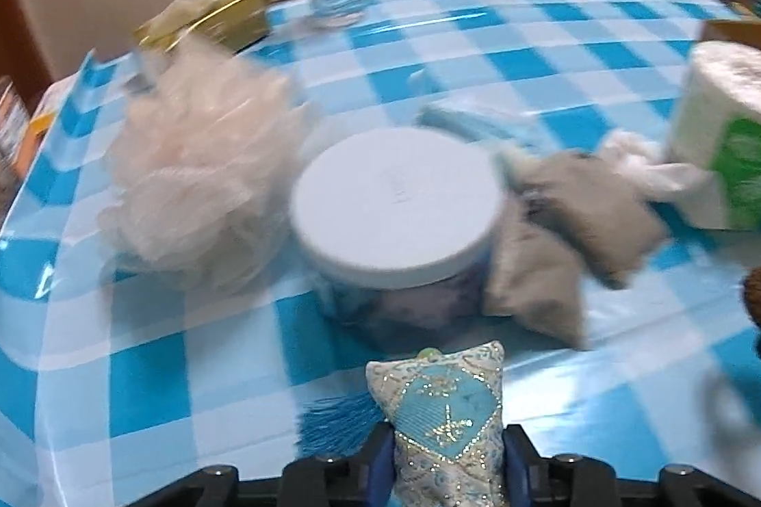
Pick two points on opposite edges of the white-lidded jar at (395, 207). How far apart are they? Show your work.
Real size ≈ 10.7 cm
Edge pixels: (367, 335), (413, 128)
Size in the image = sqrt((413 - 367)^2 + (335 - 128)^2) = 212 px
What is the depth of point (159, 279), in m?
0.284
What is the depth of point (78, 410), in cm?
23.1
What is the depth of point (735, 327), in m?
0.268
